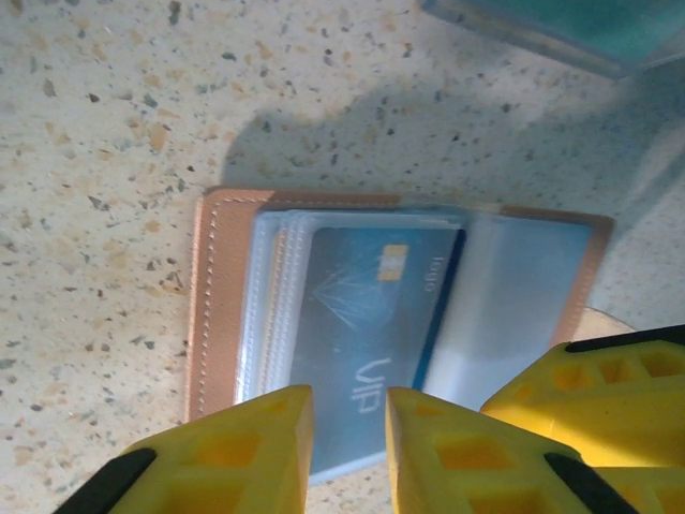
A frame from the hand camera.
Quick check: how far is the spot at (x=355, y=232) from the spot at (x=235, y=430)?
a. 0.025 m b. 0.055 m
b. 0.055 m
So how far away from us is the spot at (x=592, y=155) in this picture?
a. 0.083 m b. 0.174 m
b. 0.174 m
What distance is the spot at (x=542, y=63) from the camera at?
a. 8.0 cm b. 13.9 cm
b. 13.9 cm
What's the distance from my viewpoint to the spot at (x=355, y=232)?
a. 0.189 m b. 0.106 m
b. 0.106 m
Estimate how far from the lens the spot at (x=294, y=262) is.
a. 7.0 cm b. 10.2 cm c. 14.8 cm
b. 10.2 cm
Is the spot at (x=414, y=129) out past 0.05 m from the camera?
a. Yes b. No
a. Yes
